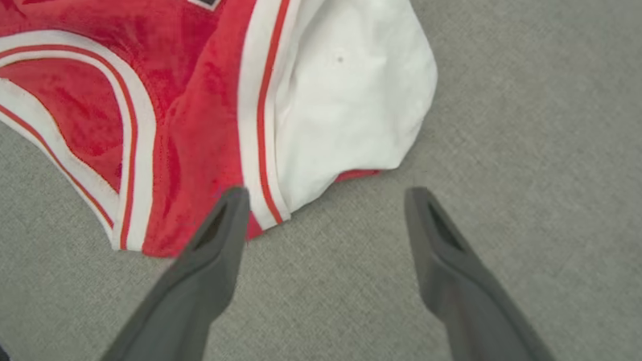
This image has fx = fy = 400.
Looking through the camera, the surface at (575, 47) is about 25.3 cm away.
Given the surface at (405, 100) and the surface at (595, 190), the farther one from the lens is the surface at (595, 190).
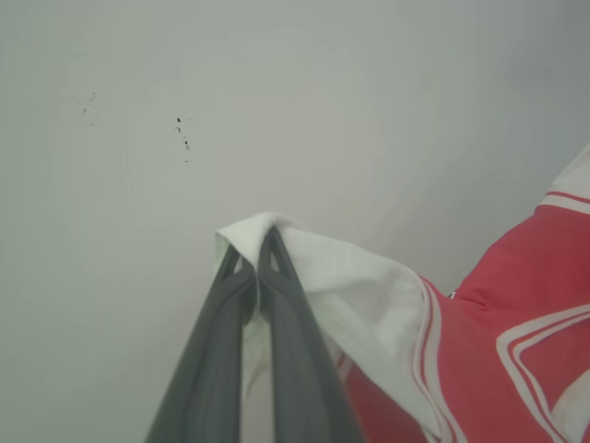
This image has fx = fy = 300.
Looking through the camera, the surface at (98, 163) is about 33.2 cm away.
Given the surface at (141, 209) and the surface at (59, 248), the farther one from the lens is the surface at (141, 209).
